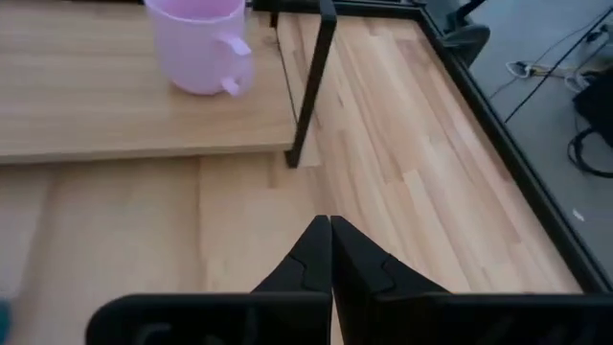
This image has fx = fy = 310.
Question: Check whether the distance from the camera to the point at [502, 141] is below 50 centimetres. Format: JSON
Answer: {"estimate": true}

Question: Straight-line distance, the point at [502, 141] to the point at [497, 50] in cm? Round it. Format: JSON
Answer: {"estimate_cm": 252}

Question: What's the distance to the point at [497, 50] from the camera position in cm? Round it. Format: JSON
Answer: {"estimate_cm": 240}

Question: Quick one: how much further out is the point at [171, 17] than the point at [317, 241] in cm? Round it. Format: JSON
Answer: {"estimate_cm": 17}

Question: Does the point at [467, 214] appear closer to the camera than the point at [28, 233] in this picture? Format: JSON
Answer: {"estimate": false}

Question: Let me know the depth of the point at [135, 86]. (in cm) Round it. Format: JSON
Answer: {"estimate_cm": 32}

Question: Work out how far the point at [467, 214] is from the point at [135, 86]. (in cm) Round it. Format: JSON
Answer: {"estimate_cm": 39}

